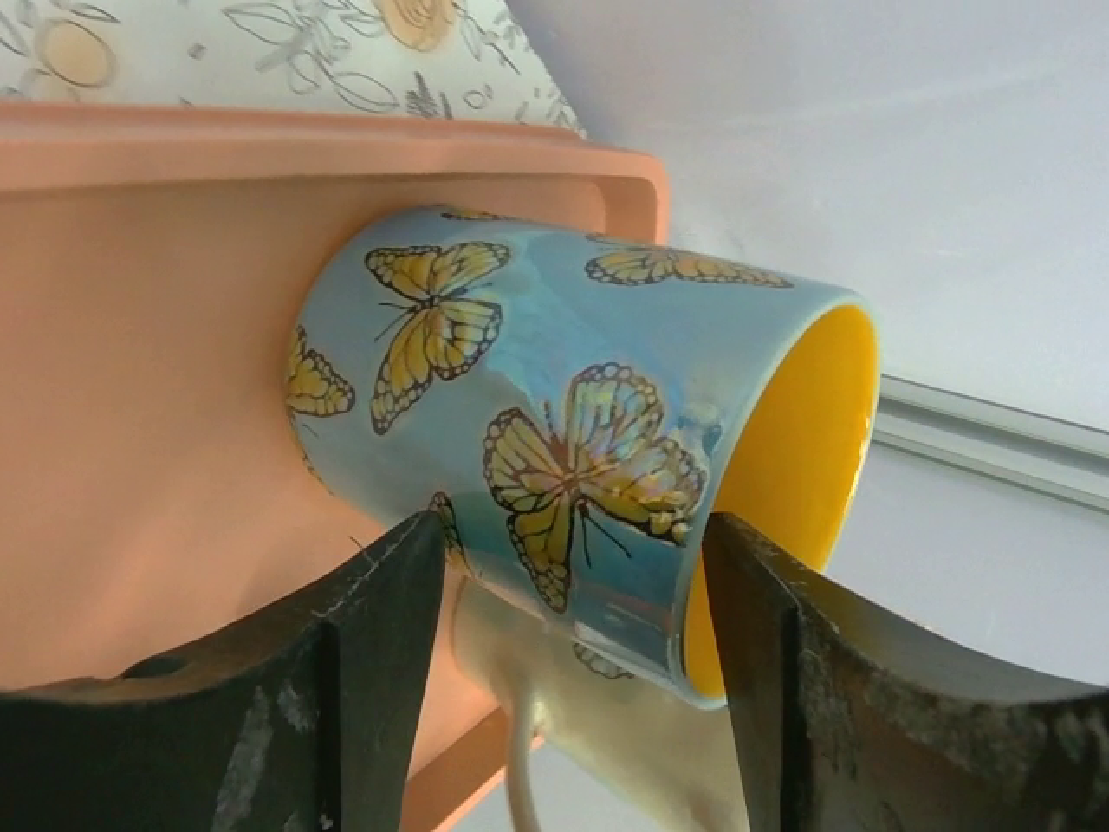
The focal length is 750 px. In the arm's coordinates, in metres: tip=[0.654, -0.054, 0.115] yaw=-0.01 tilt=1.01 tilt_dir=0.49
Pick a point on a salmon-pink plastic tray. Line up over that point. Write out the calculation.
Salmon-pink plastic tray: pixel (85, 247)
Spot straight below the gripper: (313, 414)
Gap right in the picture ≈ -0.042 m
Gap up in the picture ≈ 0.051 m
Picture right, in the arm's axes = (cos(yaw), sin(yaw)) = (cos(-0.01), sin(-0.01)) = (1.000, -0.010)
Picture up, in the arm's axes = (-sin(yaw), cos(yaw)) = (0.010, 1.000)
Move = gap right × picture right + gap up × picture up = -0.042 × (1.000, -0.010) + 0.051 × (0.010, 1.000) = (-0.041, 0.051) m
Goal = tip + move = (0.654, -0.054) + (-0.041, 0.051) = (0.613, -0.003) m
Length of the move = √((-0.041)² + 0.051²) = 0.065 m
Lined up to begin with (within 0.02 m)? 0.065 ≥ 0.02, so no
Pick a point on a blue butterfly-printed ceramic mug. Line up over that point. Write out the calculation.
Blue butterfly-printed ceramic mug: pixel (565, 385)
Spot straight below the gripper: (313, 414)
Gap right in the picture ≈ 0.001 m
Gap up in the picture ≈ 0.028 m
Picture right, in the arm's axes = (cos(yaw), sin(yaw)) = (cos(-0.01), sin(-0.01)) = (1.000, -0.010)
Picture up, in the arm's axes = (-sin(yaw), cos(yaw)) = (0.010, 1.000)
Move = gap right × picture right + gap up × picture up = 0.001 × (1.000, -0.010) + 0.028 × (0.010, 1.000) = (0.001, 0.028) m
Goal = tip + move = (0.654, -0.054) + (0.001, 0.028) = (0.655, -0.026) m
Length of the move = √(0.001² + 0.028²) = 0.028 m
Lined up to begin with (within 0.02 m)? 0.028 ≥ 0.02, so no
